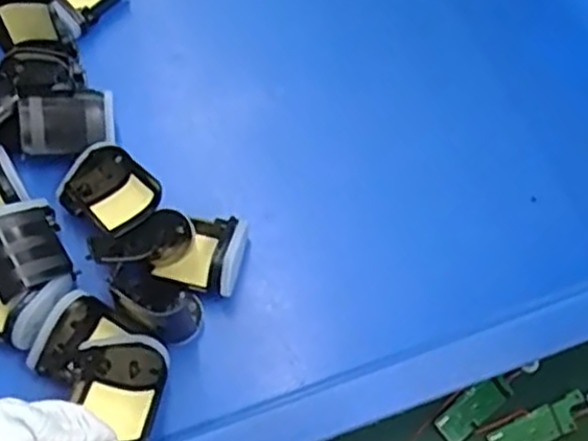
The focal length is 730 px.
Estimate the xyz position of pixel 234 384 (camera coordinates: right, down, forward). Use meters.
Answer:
(-0.024, 0.066, 0.299)

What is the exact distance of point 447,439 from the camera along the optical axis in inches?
11.59

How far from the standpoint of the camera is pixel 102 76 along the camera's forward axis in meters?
0.367

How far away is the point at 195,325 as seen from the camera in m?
0.303

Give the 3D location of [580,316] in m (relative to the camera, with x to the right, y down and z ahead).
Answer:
(0.109, 0.036, 0.278)

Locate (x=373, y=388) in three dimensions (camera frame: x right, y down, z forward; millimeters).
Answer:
(29, 60, 264)

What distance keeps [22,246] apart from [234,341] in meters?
0.097

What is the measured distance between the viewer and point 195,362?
0.301m

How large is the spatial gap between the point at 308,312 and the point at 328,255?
0.101 ft

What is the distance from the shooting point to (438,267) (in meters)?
0.331

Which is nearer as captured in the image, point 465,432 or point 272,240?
point 465,432

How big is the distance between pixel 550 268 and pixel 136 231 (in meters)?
0.183

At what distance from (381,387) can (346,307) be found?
0.207 ft

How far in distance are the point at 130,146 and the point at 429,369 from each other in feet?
0.556

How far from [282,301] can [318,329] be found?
0.020m

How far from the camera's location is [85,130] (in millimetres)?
332

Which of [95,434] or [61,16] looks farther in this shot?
[61,16]

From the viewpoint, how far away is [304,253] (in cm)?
33.6

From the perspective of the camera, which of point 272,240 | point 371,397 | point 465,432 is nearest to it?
point 371,397

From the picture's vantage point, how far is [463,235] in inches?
13.37

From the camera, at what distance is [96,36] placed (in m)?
0.379

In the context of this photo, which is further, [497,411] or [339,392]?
[497,411]

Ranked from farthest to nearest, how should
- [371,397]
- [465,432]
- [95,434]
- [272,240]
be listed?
1. [272,240]
2. [465,432]
3. [371,397]
4. [95,434]
